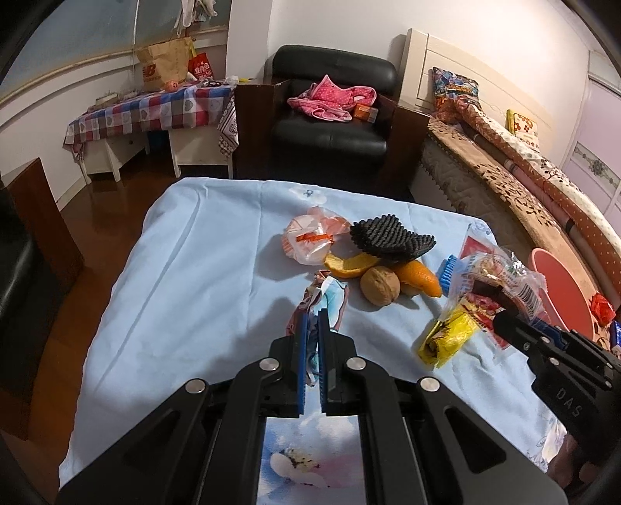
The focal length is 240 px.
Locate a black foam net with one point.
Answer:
(392, 237)

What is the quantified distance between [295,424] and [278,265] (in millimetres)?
153

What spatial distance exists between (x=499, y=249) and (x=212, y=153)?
132.7cm

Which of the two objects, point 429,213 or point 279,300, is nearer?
point 279,300

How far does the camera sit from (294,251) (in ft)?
0.716

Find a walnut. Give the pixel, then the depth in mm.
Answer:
(380, 288), 208 mm

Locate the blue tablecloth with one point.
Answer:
[194, 280]

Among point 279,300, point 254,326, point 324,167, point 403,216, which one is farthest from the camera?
point 324,167

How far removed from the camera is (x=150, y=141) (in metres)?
1.394

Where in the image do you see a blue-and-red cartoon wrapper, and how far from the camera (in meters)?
(327,300), 0.146 meters

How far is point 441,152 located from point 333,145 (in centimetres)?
49.9

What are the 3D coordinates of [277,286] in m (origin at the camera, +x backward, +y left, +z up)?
(-0.225, 0.032, -0.029)

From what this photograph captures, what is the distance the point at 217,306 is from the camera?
201 millimetres

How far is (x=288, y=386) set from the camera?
0.229ft

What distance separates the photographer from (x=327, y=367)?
7.6 cm

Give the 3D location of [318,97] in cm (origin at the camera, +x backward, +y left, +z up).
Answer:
(-109.4, -3.9, 85.8)

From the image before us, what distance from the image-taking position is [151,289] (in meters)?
0.194

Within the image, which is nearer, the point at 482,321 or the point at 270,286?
the point at 482,321

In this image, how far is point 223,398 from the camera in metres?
0.063

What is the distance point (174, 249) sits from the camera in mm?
234

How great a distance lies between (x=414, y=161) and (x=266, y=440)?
1.241 m
